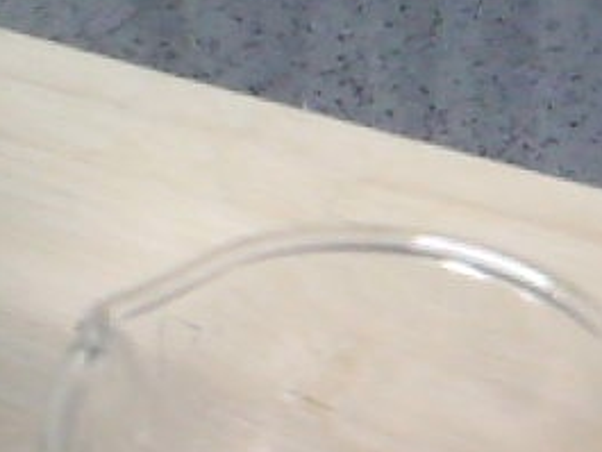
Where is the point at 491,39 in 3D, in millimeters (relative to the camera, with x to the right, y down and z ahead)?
(51, -49, 295)

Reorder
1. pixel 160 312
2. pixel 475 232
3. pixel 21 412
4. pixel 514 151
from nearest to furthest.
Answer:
pixel 160 312 < pixel 21 412 < pixel 475 232 < pixel 514 151

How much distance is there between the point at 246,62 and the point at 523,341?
138 millimetres

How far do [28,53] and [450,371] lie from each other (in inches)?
5.54

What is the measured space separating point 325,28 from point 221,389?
0.177 metres

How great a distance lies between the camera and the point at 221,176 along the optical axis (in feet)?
0.717

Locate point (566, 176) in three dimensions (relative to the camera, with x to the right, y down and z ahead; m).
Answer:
(0.059, -0.011, 0.243)

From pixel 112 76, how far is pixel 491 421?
0.128m

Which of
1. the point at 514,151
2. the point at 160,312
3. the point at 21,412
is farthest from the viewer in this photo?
the point at 514,151

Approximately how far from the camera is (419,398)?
0.528 ft

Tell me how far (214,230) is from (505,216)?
2.11 inches

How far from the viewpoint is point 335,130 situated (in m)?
0.229

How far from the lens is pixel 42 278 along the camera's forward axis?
19.7cm

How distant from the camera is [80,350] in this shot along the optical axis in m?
0.177

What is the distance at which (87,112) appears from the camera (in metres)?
0.240

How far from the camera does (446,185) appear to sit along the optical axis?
0.213 meters

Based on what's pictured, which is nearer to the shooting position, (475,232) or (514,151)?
(475,232)

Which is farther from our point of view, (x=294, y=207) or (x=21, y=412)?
(x=294, y=207)

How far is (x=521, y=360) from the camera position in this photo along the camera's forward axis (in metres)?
0.172

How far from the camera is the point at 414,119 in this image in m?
0.264

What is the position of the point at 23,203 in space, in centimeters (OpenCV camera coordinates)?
(-5.2, -0.4, 21.5)

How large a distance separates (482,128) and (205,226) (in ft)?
0.278
